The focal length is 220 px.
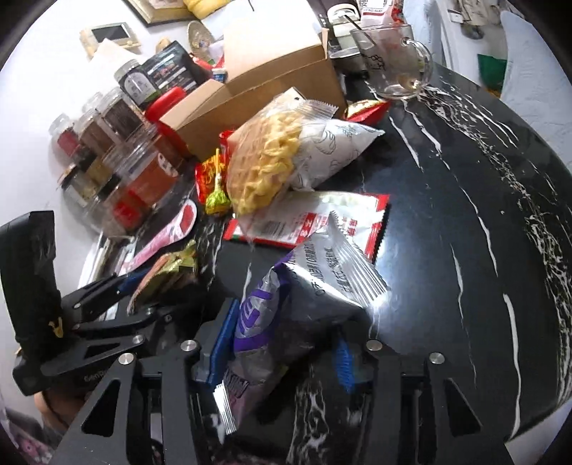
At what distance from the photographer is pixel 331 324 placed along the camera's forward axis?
0.301ft

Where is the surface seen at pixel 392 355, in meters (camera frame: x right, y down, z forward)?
(0.042, 0.042, 0.068)

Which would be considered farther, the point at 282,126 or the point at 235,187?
the point at 235,187

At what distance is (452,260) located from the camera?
0.106 meters

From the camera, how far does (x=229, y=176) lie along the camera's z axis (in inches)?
7.31

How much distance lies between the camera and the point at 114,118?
0.262 metres

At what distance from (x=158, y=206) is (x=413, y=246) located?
1.249 feet

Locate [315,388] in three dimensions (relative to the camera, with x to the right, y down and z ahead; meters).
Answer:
(0.019, 0.081, 0.105)

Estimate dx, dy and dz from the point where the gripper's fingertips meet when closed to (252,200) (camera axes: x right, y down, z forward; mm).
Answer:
(-22, -68, 25)

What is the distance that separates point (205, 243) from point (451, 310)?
0.735 feet

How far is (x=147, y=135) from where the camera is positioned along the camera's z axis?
318 millimetres

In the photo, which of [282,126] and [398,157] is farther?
[398,157]

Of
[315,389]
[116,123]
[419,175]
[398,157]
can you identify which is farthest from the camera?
[116,123]

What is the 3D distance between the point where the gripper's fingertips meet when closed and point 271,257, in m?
0.052

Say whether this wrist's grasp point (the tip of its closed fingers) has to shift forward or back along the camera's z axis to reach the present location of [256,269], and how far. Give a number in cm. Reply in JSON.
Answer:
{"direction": "forward", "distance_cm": 4.3}

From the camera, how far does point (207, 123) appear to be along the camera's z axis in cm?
25.7

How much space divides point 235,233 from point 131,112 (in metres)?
0.334

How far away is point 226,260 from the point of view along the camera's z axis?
0.637 feet

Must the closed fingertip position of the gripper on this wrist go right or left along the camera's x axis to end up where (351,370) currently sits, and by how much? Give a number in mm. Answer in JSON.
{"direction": "right", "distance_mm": 24}

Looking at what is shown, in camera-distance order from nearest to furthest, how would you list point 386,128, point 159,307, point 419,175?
point 159,307 → point 419,175 → point 386,128

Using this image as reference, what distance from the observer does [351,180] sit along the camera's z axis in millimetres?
180

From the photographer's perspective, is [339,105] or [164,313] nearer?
[164,313]

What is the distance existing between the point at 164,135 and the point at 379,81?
15.54 inches

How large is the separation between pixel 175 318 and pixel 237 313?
5.7 cm

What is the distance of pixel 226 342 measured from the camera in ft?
0.288

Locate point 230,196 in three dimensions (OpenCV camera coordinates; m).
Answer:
(-0.044, -0.041, 0.182)

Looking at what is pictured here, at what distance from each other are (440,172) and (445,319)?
12.0 centimetres
